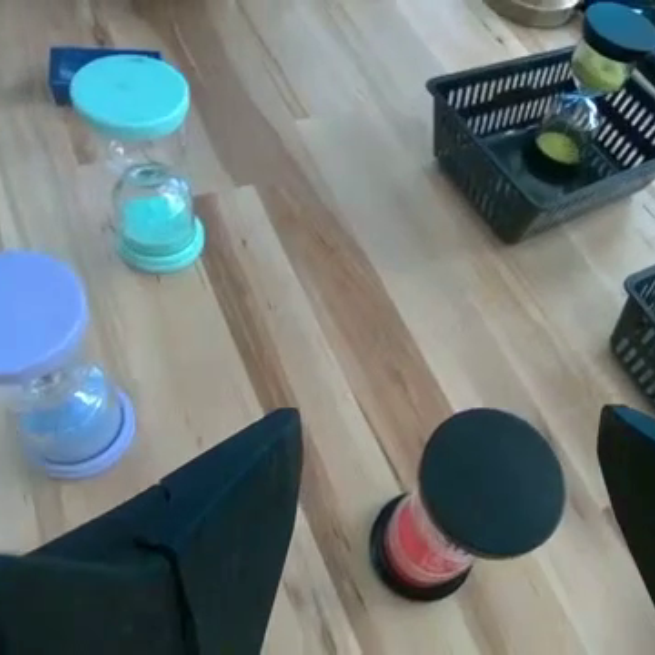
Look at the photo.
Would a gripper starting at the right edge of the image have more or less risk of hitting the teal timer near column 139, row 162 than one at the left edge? less
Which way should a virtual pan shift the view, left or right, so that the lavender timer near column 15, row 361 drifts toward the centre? left
